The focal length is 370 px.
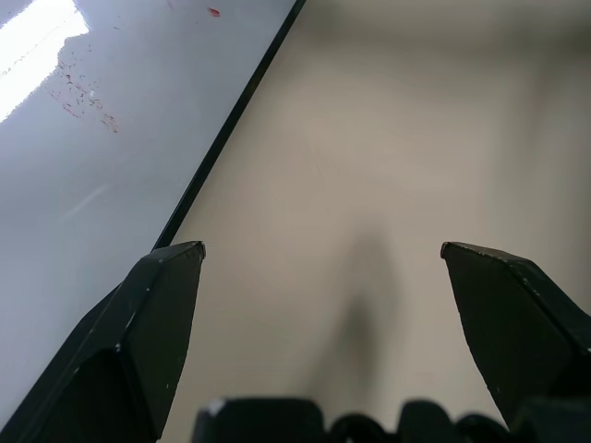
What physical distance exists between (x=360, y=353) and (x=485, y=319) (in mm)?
67

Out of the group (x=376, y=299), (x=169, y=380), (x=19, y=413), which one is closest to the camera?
(x=19, y=413)

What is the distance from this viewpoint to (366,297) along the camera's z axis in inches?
5.84

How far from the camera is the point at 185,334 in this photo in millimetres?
85

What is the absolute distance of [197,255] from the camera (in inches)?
3.87

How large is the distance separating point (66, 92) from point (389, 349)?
156 millimetres

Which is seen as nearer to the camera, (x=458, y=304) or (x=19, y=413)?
(x=19, y=413)

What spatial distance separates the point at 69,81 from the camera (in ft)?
0.447

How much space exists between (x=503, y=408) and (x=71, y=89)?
0.168 metres

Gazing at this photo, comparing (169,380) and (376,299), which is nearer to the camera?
(169,380)

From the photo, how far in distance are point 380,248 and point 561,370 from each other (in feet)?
0.325

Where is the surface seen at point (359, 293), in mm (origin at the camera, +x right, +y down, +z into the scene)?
(26, 29, 149)

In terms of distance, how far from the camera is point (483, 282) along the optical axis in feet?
0.273

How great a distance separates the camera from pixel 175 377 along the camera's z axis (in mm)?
77

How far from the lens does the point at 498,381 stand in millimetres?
76

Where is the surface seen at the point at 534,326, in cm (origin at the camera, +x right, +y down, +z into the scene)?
(4.4, 1.9, 6.6)

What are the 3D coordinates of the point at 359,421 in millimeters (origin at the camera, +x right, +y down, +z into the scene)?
(11, 34, 62)

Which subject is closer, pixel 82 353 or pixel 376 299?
pixel 82 353

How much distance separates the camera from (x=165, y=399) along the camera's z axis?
7.2 cm

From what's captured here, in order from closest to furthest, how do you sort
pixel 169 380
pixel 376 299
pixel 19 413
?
pixel 19 413
pixel 169 380
pixel 376 299

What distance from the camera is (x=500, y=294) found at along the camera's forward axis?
76 mm

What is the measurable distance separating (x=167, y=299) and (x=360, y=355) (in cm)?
8.9
